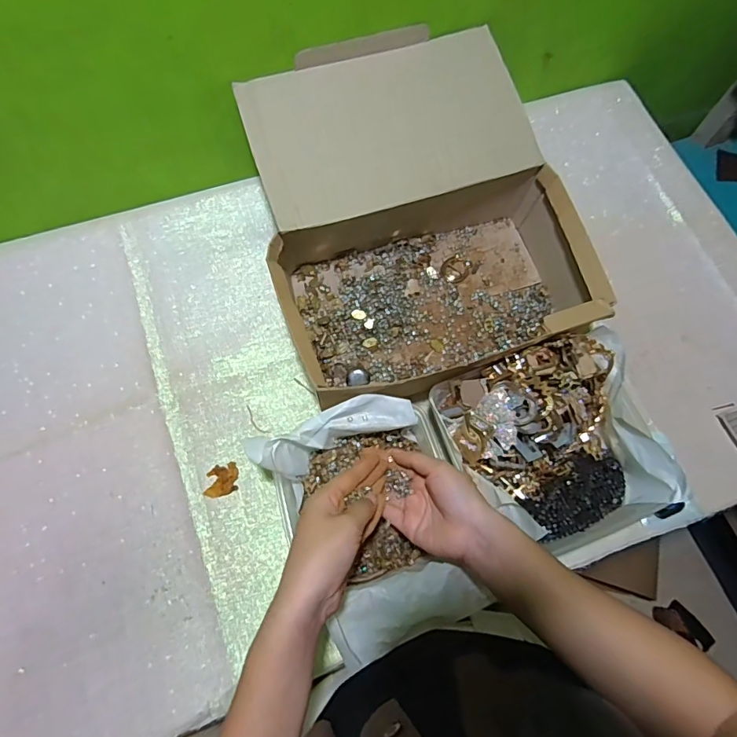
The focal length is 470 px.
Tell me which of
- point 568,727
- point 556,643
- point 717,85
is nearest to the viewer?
point 568,727

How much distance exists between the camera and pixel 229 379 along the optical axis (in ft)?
1.832

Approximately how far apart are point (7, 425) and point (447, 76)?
2.110 feet

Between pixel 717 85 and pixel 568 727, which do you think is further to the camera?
pixel 717 85

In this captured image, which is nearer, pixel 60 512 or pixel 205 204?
pixel 60 512

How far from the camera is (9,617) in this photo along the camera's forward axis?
1.541ft

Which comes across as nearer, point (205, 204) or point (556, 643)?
point (556, 643)

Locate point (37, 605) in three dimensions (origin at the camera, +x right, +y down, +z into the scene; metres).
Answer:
(-0.333, 0.238, 0.473)

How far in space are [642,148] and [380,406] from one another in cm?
54.2

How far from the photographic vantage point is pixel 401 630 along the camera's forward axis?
404mm

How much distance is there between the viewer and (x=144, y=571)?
48.3cm

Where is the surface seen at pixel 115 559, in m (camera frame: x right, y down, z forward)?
(-0.262, 0.198, 0.489)

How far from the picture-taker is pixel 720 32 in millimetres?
692

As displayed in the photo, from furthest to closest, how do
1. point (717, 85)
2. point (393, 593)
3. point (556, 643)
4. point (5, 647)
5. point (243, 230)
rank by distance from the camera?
point (717, 85) > point (243, 230) > point (5, 647) > point (393, 593) > point (556, 643)

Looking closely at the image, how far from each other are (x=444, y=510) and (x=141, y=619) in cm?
32.6

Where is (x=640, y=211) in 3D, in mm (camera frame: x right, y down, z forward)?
(377, -217, 652)

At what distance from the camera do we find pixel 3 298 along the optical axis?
580 mm

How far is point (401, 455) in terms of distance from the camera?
43.8 cm

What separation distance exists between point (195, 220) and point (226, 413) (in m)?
0.267

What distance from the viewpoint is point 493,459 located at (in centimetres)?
47.9

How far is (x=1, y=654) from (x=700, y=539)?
4.516 ft

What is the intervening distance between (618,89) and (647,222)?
21.3 cm

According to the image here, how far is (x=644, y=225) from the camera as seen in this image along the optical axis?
65.0 centimetres
